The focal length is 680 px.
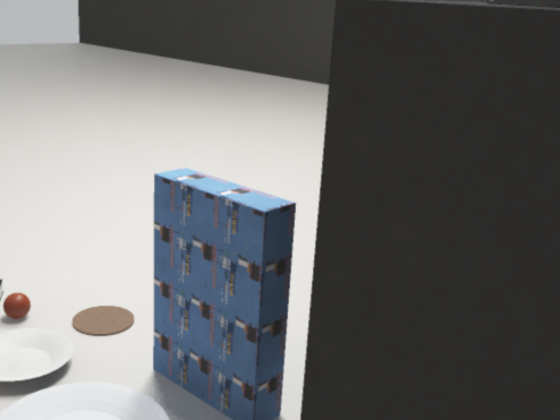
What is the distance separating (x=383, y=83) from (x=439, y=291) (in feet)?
0.511

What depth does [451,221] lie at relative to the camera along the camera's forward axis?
0.480m

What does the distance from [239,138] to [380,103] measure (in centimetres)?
200.9

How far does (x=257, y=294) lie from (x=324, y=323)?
0.822 ft

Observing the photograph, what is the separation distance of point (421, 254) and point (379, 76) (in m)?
0.131

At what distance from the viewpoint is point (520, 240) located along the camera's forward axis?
0.463 metres

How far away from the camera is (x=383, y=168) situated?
0.492m

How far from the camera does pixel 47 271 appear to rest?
49.80 inches

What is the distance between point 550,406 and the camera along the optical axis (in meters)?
0.484

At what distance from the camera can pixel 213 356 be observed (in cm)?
86.8

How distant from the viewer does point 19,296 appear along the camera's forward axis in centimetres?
107.0

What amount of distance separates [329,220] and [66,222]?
3.703 ft

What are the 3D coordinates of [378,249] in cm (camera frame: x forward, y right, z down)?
(51.1, 7.3, 3.0)

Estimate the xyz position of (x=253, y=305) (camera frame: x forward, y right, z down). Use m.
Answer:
(0.799, -0.031, 0.112)

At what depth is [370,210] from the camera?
505mm

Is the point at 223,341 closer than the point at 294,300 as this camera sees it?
Yes

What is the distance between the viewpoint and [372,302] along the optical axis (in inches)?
20.63

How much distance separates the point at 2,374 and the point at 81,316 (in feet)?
0.625

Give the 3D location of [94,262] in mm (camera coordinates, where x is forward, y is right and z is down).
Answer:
(1320, -365, 103)
